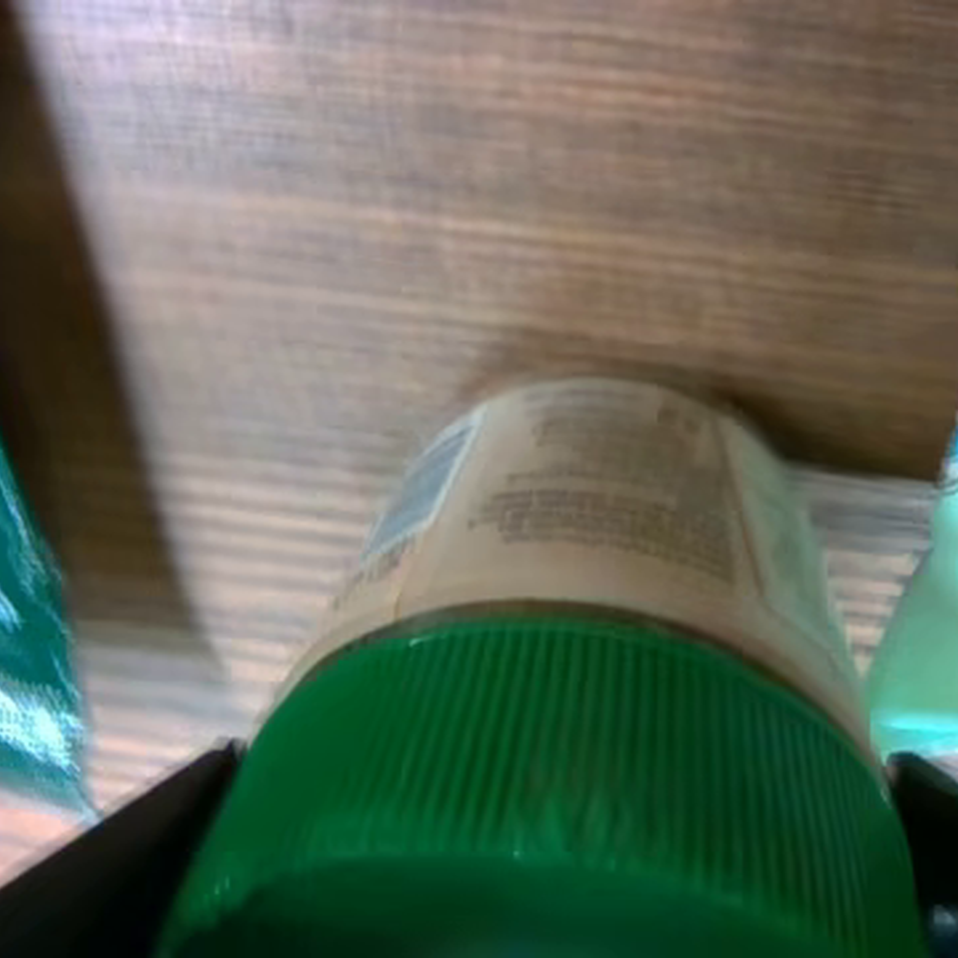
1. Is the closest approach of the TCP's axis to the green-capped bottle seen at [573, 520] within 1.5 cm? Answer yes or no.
No
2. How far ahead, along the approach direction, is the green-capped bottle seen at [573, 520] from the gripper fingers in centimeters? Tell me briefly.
Still 1.1 cm.
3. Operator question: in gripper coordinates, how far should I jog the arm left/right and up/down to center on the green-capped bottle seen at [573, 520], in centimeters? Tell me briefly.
You'd move 0.1 cm to the right and 2.8 cm up.
